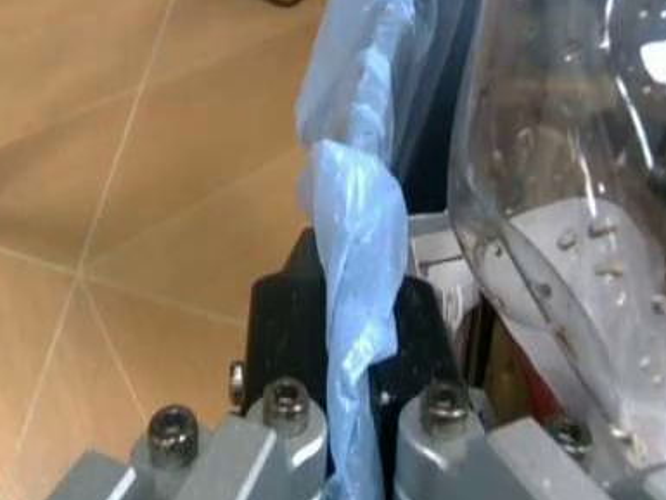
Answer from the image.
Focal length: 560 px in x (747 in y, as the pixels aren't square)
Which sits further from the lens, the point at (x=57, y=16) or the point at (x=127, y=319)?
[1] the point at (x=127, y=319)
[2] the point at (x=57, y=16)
2
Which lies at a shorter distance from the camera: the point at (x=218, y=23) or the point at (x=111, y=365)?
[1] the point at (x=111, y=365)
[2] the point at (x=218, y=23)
1
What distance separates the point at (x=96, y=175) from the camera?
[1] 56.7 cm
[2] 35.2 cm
1
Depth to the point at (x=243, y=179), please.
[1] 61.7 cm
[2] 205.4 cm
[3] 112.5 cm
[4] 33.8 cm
1
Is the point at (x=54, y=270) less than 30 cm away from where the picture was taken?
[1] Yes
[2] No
2
